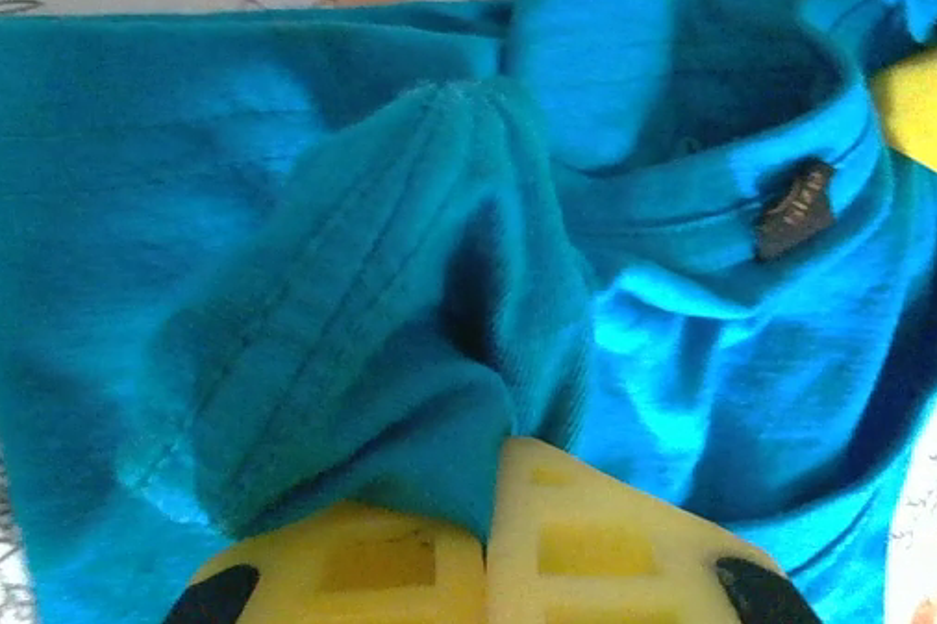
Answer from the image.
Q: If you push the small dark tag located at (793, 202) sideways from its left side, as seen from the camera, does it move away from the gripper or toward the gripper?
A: Away from the gripper
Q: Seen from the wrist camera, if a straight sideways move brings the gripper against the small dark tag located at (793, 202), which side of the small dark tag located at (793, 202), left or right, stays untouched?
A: Right
